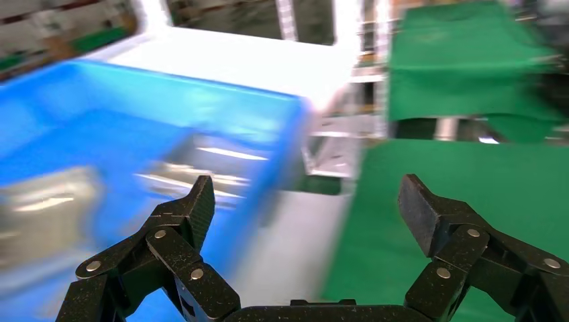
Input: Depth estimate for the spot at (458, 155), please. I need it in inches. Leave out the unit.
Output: 28.1
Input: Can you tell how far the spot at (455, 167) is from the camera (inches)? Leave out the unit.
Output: 26.8
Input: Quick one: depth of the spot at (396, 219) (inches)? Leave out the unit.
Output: 23.1
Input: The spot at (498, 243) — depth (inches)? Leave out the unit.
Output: 4.0
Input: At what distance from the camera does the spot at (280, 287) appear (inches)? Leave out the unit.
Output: 24.6
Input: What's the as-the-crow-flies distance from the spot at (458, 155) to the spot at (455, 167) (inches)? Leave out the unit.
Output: 1.9
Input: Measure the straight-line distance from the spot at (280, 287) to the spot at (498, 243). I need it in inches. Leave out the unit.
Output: 22.9
